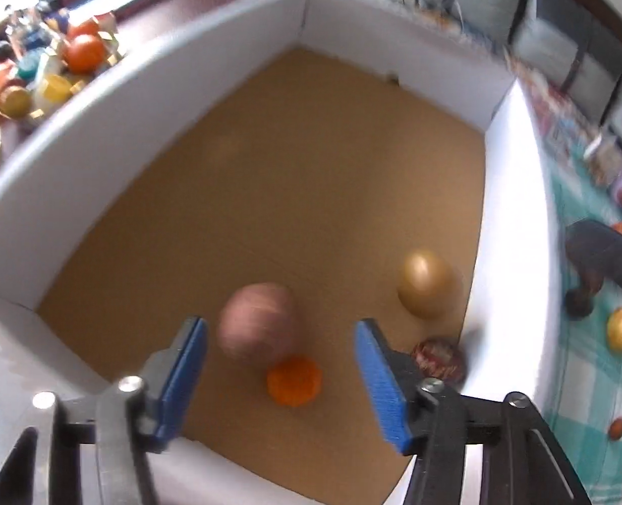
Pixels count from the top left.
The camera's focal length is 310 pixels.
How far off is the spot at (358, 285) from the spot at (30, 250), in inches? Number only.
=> 9.0
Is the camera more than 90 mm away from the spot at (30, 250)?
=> Yes
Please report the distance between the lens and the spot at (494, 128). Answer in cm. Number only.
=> 32.3
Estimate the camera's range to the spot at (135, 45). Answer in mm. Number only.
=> 444
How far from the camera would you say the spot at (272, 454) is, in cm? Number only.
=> 16.3
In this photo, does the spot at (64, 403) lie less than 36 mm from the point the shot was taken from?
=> No
